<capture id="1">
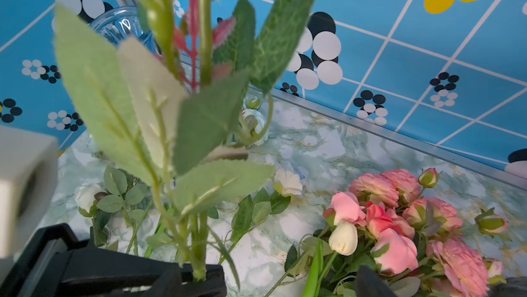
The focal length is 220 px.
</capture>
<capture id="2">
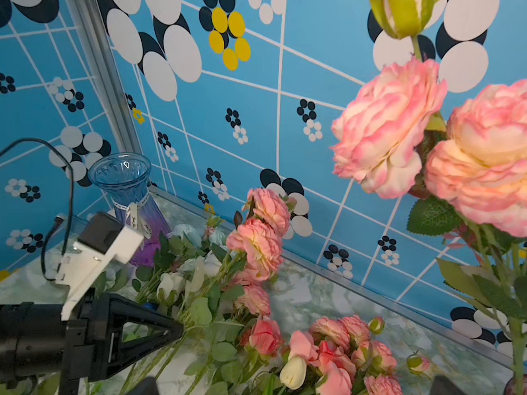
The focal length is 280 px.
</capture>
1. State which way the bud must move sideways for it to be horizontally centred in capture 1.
left
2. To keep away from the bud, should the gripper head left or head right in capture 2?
left
